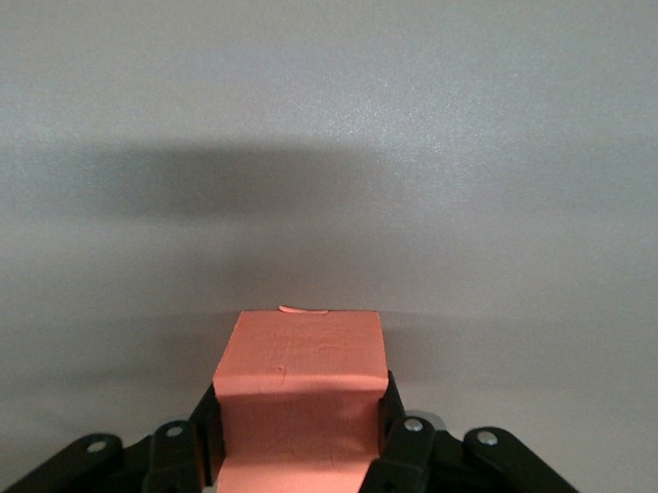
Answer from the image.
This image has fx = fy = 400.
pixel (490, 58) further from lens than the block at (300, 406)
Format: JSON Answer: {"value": true}
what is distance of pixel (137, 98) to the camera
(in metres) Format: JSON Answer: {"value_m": 0.160}
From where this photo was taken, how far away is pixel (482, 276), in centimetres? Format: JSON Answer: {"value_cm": 17.9}
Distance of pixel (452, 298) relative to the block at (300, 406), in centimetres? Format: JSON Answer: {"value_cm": 8.6}
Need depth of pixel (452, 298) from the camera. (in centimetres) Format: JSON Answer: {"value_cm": 18.1}
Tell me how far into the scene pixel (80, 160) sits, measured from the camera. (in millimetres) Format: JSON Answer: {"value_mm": 165}
